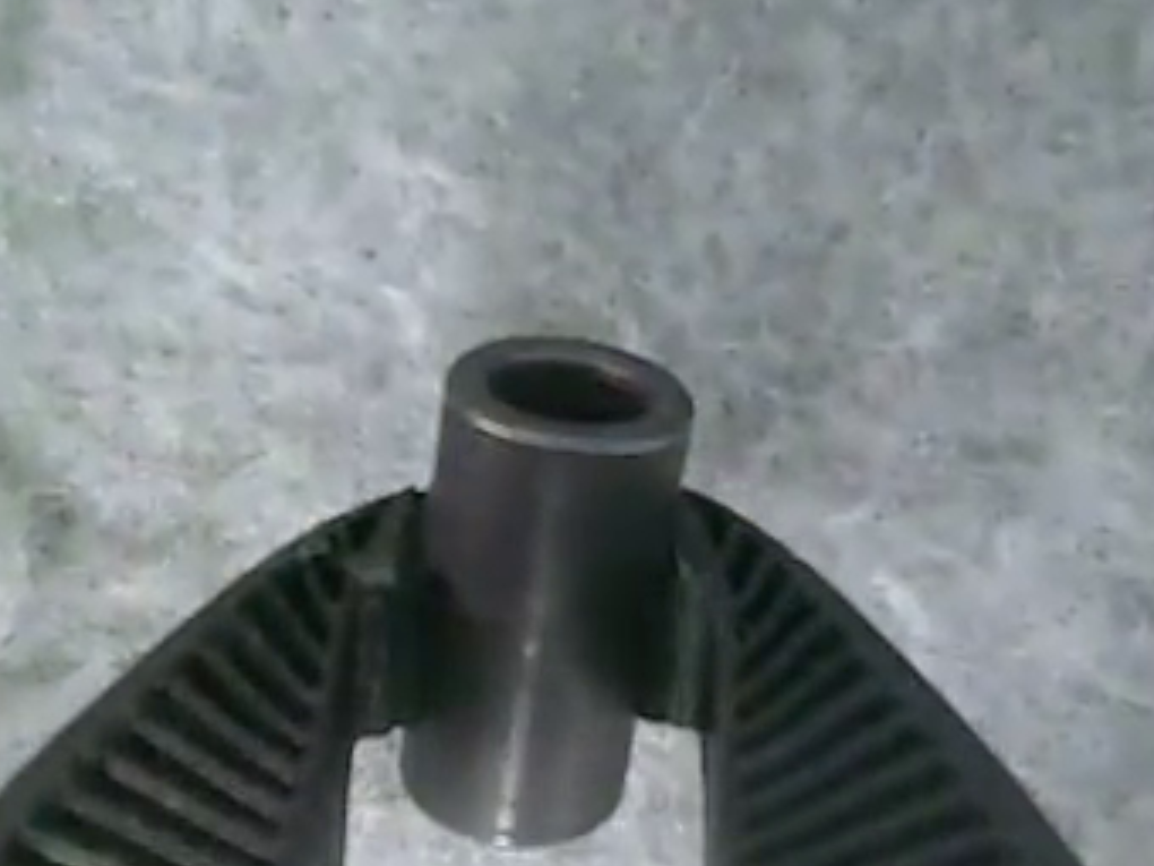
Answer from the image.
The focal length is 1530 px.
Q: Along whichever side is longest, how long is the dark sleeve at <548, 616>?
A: I'd say 4 centimeters.
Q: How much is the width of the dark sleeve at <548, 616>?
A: I'd put it at 2 centimeters.
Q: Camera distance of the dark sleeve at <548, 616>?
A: Looks like 11 centimeters.
